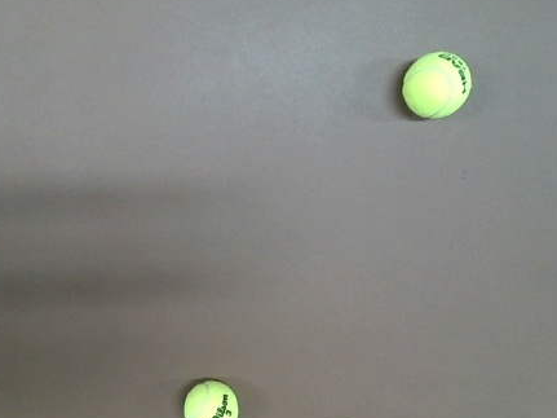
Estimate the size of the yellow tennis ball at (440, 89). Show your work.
Actual size ≈ 6.6 cm
Opposite edges: (419, 58), (454, 111)
Apparent size = √((454 - 419)² + (111 - 58)²) = 64 px
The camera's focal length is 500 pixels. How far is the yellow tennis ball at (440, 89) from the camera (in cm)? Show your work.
Depth = focal length · actual size / apparent size = 500 · 6.6 / 64 = 51.6 cm
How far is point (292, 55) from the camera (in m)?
0.55
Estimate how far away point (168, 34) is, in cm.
54.3
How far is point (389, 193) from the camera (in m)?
0.59
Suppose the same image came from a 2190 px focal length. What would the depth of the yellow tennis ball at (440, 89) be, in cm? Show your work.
Depth = focal length · actual size / apparent size = 2190 · 6.6 / 64 = 225.8 cm
